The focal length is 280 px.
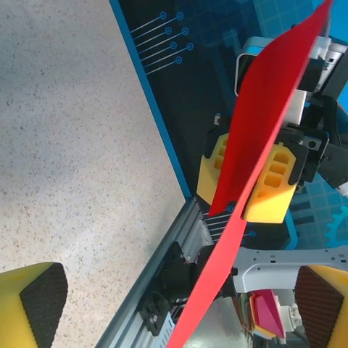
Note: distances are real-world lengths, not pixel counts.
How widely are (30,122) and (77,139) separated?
8.2 centimetres

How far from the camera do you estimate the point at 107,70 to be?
22.37 inches

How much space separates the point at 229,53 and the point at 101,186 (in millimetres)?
459

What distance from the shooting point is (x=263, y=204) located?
0.189m

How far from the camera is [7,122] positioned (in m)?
0.333

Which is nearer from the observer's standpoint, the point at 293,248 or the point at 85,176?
the point at 85,176

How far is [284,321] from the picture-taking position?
64.5 cm

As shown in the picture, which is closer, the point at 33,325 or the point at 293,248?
the point at 33,325

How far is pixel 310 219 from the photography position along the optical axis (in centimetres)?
75.6

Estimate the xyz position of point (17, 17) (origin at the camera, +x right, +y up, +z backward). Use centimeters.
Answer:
(-21.5, 21.4, -38.5)

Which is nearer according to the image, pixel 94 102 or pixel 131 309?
pixel 131 309

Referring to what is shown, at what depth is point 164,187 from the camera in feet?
2.176

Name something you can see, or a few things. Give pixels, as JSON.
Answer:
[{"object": "paper", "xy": [235, 233]}]

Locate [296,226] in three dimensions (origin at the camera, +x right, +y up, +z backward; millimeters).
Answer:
(340, -145, -774)

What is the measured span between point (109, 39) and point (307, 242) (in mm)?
722

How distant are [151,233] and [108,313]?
0.622ft

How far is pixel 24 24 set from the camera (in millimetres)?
395

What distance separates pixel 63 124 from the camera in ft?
1.367
